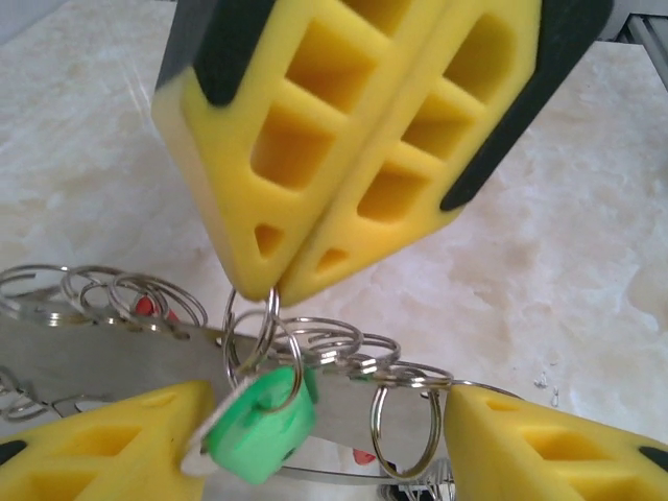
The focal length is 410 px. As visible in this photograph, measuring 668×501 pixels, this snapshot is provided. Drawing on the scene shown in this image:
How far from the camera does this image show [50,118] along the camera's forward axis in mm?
372

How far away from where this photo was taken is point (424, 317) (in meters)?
0.243

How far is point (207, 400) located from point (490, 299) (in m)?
0.203

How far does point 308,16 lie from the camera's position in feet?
0.153

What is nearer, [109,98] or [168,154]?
[168,154]

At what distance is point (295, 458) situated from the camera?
196 millimetres

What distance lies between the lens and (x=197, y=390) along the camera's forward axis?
0.279ft

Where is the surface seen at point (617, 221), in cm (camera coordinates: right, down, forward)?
(20.6, -2.3, 28.8)

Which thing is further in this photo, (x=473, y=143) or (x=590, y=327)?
(x=590, y=327)

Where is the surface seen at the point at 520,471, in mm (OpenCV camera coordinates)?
(29, 32, 60)

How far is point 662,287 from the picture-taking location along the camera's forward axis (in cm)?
25.4

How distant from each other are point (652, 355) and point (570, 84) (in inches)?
11.39

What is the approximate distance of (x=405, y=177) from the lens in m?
0.069

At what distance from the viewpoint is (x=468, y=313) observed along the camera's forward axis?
0.244 m

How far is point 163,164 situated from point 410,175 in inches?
12.09

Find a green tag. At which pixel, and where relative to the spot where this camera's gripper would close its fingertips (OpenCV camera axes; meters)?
(261, 423), offset (-0.013, -0.002, -0.015)

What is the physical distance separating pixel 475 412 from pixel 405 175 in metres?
0.047

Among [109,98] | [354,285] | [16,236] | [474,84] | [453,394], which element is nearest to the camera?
[474,84]
